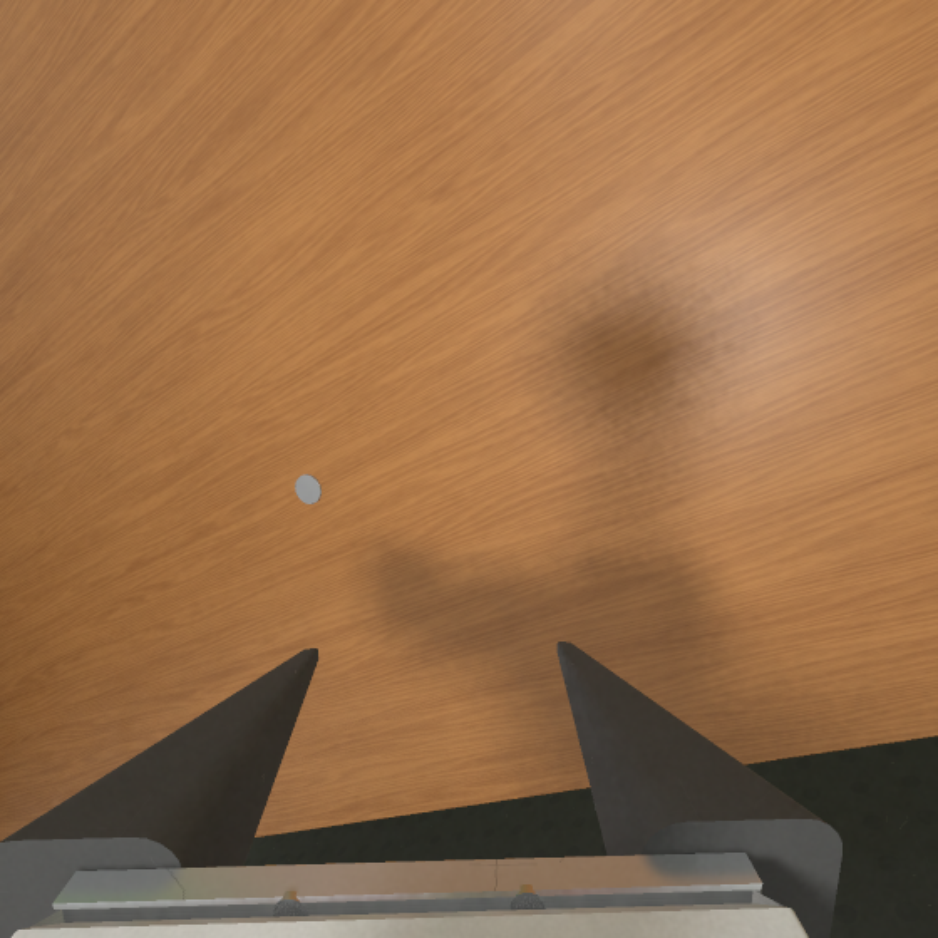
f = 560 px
Image up/down needed from the gripper's centerline for the spot at [449, 148]	up
L/R of the coin at [309, 488] w.r.t. gripper	left
the spot at [158, 49] fingertip range (m)	0.408
approach-axis distance from the gripper tips to the coin at [309, 488] (m)	0.217
range to the spot at [885, 374] from gripper tips (m)	0.235
